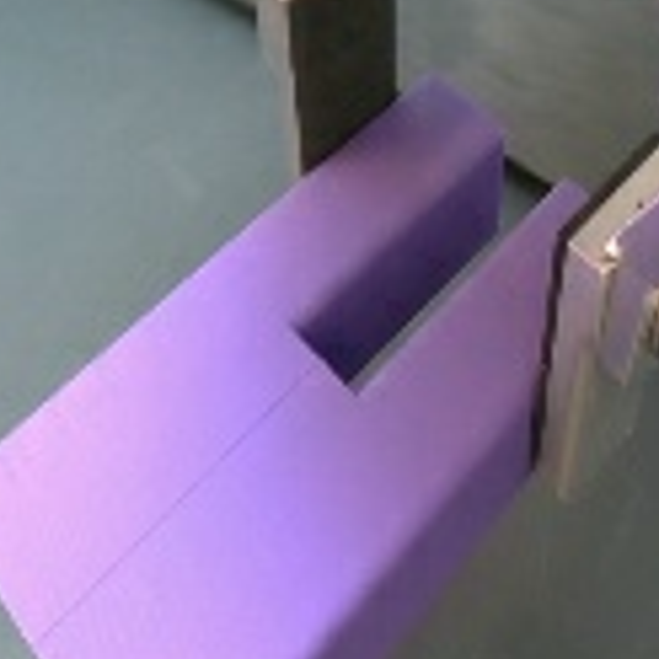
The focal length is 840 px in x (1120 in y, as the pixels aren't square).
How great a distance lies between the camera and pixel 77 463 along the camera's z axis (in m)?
0.125

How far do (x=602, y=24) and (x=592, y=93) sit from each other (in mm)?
16

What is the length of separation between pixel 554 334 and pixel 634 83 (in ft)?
0.543

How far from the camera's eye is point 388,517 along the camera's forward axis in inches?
4.62

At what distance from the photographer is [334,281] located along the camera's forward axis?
0.141 metres

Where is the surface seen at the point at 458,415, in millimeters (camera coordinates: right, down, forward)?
(19, 10, 125)

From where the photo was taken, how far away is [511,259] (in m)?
0.140

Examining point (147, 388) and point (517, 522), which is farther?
point (517, 522)

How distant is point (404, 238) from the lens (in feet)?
0.484

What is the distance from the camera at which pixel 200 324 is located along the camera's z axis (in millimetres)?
138

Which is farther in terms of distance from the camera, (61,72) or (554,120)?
(61,72)

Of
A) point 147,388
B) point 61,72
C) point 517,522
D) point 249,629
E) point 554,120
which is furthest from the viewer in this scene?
point 61,72

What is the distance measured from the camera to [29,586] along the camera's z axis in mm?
116

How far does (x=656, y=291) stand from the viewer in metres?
0.108

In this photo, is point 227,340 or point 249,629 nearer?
point 249,629

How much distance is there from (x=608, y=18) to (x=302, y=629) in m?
0.207

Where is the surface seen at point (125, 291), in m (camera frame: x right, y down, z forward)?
(-0.061, -0.008, 0.264)

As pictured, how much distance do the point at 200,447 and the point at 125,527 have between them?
0.014 metres

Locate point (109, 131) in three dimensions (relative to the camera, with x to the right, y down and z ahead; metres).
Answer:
(-0.076, -0.051, 0.310)

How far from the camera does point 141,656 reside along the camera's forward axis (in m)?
0.110

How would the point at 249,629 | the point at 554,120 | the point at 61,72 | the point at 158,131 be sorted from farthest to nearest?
the point at 61,72
the point at 158,131
the point at 554,120
the point at 249,629

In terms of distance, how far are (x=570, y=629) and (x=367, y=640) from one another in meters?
0.094

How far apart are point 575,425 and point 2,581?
0.083 metres
